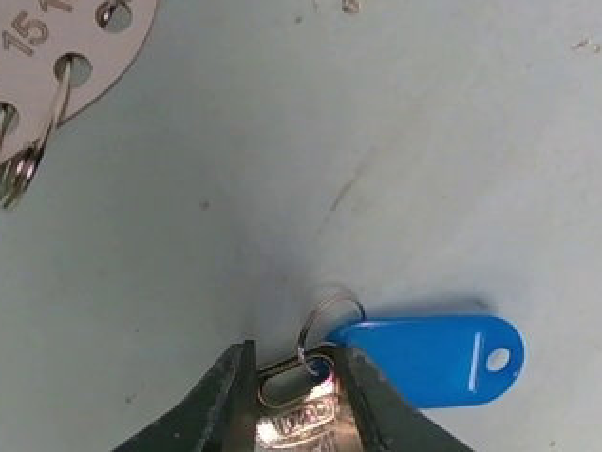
Pixel (525,94) has a depth from the camera of 16.4 cm.
Pixel (232,329) has a depth from the camera of 15.0 cm.
Pixel (437,308) has a depth from the camera of 16.9 cm.
Pixel (207,249) has a depth from the camera of 14.4 cm.
Pixel (90,219) has a depth from the camera of 13.4 cm.
Pixel (507,44) has a depth from the camera of 15.9 cm.
The camera is separated from pixel (331,168) by 15.0 cm.
